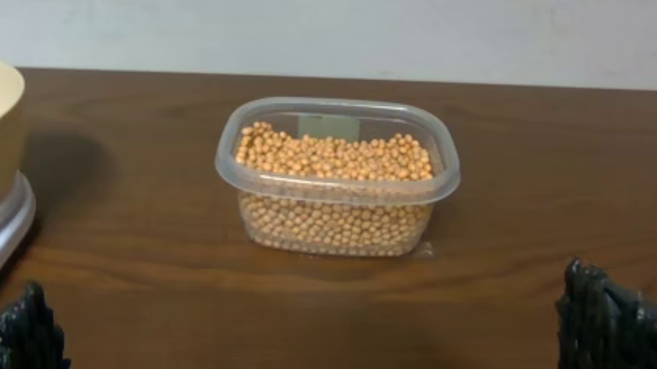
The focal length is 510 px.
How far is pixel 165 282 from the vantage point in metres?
0.326

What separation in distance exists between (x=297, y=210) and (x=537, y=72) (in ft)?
1.410

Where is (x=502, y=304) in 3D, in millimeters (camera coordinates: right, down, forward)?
(109, 74, 332)

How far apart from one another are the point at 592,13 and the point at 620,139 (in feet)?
0.525

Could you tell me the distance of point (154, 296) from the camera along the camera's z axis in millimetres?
316

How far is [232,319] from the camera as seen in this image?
307mm

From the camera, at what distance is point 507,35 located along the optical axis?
592 mm

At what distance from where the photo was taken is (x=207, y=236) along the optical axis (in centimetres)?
36.4

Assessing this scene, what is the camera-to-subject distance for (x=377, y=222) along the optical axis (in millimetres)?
328

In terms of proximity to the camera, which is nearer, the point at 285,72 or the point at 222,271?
the point at 222,271

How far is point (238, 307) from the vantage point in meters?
0.314

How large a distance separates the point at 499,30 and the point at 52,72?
534 millimetres

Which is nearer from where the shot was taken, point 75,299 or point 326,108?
point 75,299

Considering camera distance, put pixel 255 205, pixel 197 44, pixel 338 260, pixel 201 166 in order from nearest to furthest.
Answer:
1. pixel 255 205
2. pixel 338 260
3. pixel 201 166
4. pixel 197 44

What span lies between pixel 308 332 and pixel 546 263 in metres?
0.176

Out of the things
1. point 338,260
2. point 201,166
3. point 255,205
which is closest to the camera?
point 255,205

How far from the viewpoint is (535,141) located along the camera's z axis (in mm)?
512

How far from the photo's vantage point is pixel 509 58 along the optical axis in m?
0.609

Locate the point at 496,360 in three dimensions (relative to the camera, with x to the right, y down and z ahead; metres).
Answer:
(0.093, 0.098, 0.297)

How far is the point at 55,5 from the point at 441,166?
18.95 inches

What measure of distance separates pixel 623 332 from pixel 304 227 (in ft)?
0.864

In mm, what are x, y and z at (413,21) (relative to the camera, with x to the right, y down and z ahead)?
(97, -188, 578)

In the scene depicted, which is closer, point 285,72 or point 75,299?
point 75,299
